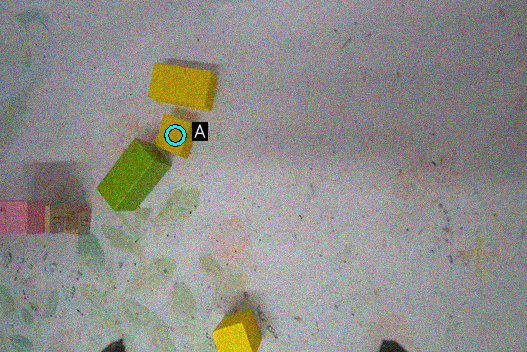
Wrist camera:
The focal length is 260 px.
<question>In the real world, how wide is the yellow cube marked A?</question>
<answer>3.3 cm.</answer>
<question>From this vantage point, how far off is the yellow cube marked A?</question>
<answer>23.9 cm.</answer>
